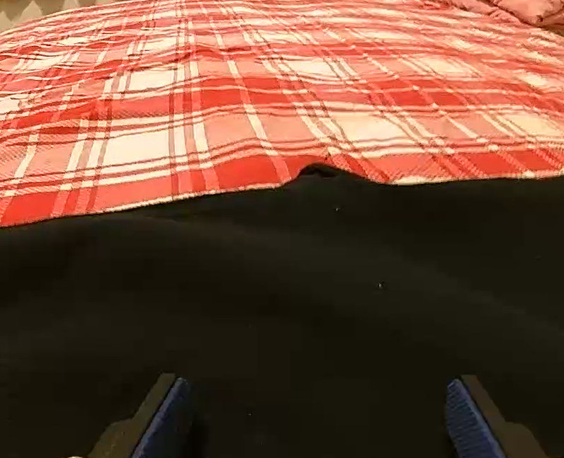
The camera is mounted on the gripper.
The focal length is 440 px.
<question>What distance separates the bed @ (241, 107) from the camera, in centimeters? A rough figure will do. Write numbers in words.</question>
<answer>thirty-three centimetres</answer>
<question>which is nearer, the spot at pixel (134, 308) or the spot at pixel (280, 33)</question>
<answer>the spot at pixel (134, 308)</answer>
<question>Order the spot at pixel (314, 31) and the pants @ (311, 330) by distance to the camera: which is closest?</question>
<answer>the pants @ (311, 330)</answer>
